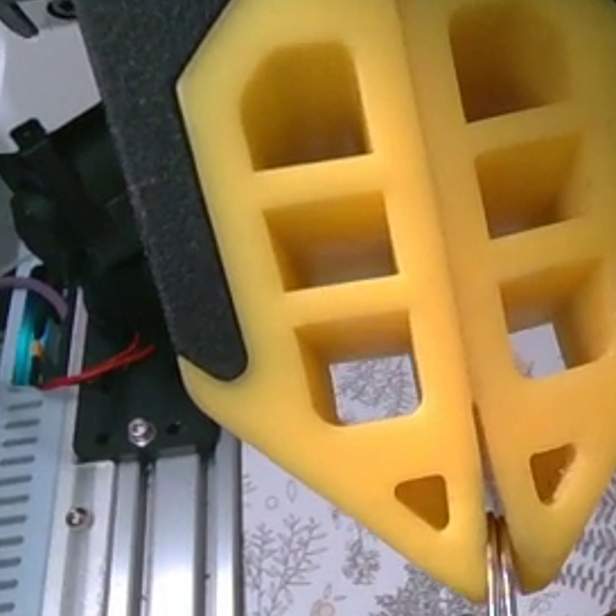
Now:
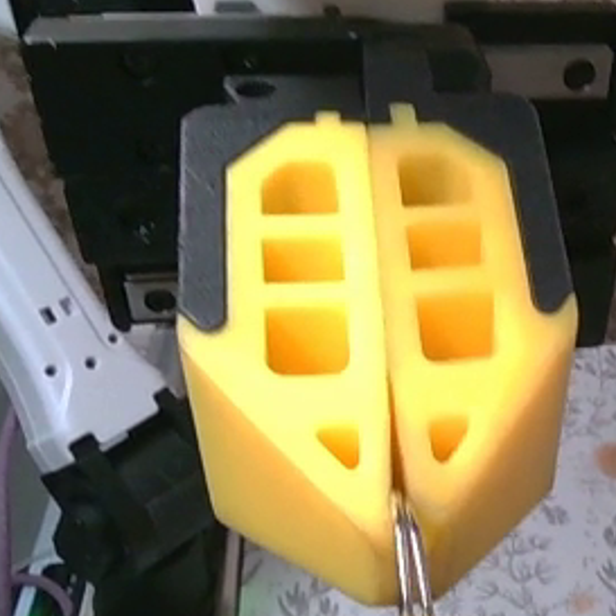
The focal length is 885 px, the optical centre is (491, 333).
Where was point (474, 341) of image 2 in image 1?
moved
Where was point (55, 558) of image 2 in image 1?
[35, 259]
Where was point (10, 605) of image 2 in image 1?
[1, 309]
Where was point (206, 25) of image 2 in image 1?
out of view
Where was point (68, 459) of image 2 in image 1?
[11, 147]
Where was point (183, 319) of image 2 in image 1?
moved
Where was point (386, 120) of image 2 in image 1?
moved
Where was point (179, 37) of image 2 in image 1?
moved
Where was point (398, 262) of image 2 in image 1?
moved
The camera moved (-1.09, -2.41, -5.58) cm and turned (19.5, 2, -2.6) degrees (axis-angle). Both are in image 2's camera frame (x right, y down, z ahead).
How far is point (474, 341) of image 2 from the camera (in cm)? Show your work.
Same point in image 1: it moved, so can't triangulate
Estimated depth ≈ 11.8 cm
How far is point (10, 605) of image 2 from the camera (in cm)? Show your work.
Same point in image 1: (1, 309)
Lens distortion: too large to triangulate
Estimated depth ≈ 52.1 cm
